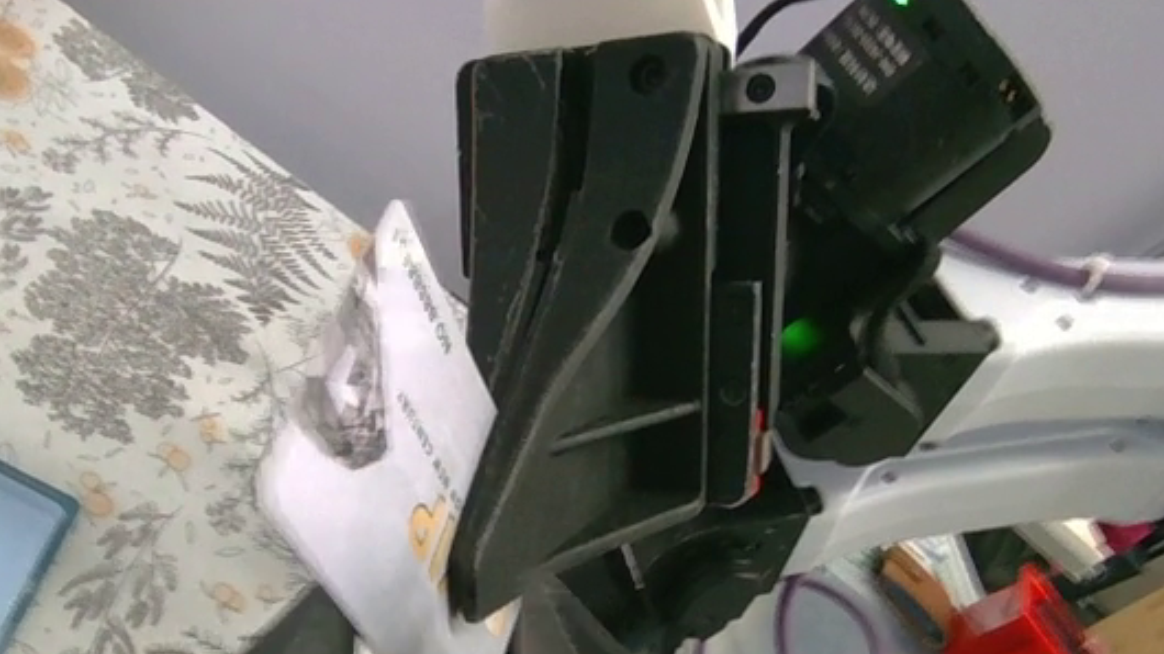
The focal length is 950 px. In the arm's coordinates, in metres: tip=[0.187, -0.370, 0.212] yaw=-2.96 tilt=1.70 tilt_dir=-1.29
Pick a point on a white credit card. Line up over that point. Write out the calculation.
White credit card: pixel (367, 470)
Where the gripper would land: (433, 592)
Error right in the picture ≈ -0.023 m
Error up in the picture ≈ -0.001 m
Picture right, in the arm's axes = (cos(yaw), sin(yaw)) = (cos(-2.96), sin(-2.96)) = (-0.984, -0.181)
Picture up, in the arm's axes = (-sin(yaw), cos(yaw)) = (0.181, -0.984)
Move = error right × picture right + error up × picture up = -0.023 × (-0.984, -0.181) + (-0.001) × (0.181, -0.984) = (0.022, 0.005) m
Target = tip + move = (0.187, -0.370) + (0.022, 0.005) = (0.209, -0.365) m
Distance to move = √(0.022² + 0.005²) = 0.023 m
Lined up before moving (within 0.02 m)? 0.023 ≥ 0.02, so no
